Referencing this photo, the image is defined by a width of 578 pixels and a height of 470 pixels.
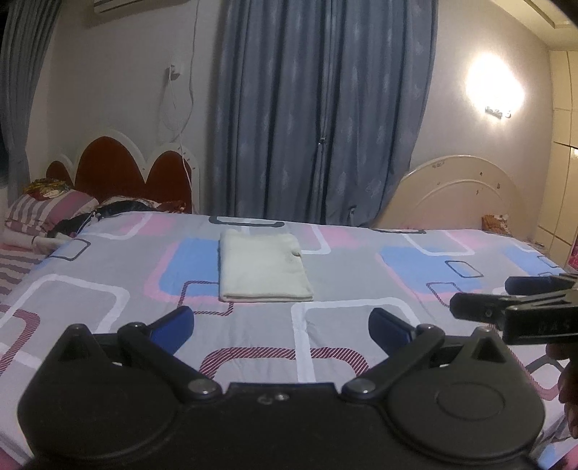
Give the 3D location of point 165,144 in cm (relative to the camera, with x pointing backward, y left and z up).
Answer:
(-151.9, 77.4, 69.0)

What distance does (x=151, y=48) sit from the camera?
1.264 meters

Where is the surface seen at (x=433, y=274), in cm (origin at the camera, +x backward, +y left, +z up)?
(-63.0, -38.7, -6.1)

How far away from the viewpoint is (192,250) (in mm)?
521

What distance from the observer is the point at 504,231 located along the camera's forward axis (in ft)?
5.552

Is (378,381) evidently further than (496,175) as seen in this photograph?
No

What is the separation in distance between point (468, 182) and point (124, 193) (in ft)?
8.233

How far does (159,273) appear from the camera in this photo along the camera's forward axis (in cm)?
42.8

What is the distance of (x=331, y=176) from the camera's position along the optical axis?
1.606m

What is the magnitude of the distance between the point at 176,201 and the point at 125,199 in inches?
16.31

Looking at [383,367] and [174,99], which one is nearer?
[383,367]

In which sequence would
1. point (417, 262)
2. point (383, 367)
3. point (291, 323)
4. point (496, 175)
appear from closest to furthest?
point (383, 367), point (291, 323), point (417, 262), point (496, 175)

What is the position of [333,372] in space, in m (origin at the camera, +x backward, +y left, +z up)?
(-0.271, -0.052, -0.133)

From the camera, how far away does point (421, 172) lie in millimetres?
1661

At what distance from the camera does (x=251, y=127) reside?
145.2cm

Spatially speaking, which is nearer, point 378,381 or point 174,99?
point 378,381

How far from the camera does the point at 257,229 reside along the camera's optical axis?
0.810 metres

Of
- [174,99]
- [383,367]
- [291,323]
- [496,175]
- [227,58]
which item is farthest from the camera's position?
[496,175]

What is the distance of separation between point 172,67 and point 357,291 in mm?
1756

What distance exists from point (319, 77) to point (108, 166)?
149.1 cm

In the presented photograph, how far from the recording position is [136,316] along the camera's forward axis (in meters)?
0.319

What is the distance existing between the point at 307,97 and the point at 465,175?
1.303m

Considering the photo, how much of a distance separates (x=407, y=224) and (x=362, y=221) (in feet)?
1.336
